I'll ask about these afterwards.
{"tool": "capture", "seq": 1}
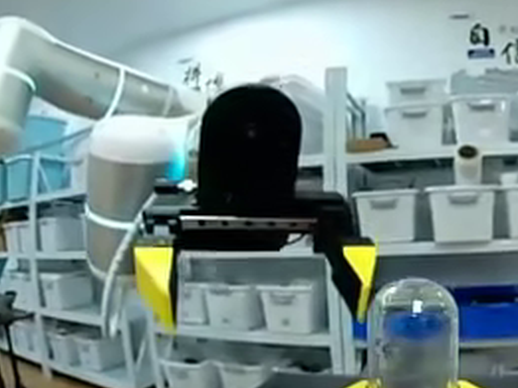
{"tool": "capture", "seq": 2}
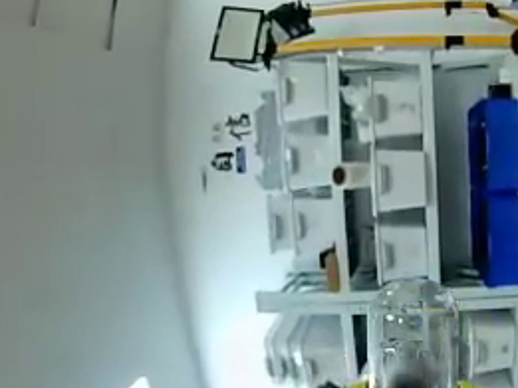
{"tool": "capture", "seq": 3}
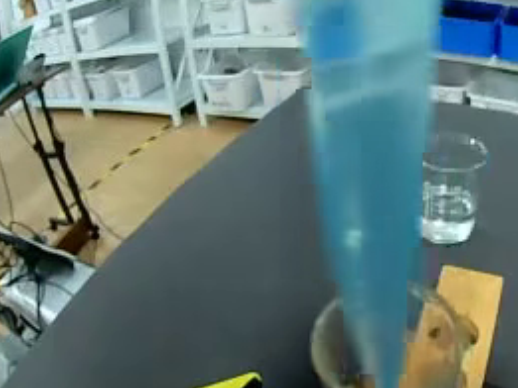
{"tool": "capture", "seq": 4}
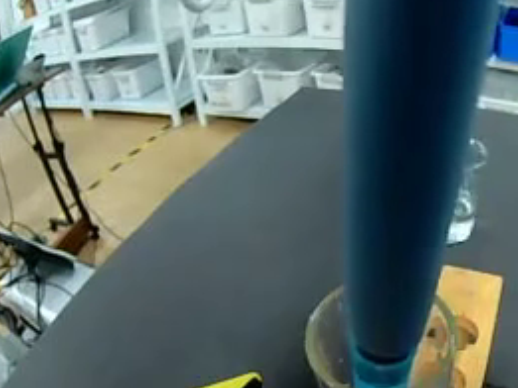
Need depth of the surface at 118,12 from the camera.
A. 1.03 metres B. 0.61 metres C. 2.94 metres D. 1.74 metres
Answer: C.
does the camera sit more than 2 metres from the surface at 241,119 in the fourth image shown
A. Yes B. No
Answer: A.
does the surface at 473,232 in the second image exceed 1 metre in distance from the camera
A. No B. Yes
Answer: B.
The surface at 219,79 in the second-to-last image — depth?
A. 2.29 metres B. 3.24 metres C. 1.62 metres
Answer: A.
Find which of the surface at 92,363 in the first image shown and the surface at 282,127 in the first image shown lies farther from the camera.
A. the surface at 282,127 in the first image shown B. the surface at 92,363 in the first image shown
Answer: B.
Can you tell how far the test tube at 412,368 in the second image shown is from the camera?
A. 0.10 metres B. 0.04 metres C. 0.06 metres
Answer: A.
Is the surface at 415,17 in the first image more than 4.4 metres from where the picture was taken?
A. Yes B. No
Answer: B.
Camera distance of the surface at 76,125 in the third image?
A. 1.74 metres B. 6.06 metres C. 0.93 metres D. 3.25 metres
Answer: D.
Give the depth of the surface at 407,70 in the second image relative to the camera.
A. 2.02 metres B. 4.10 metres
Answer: A.
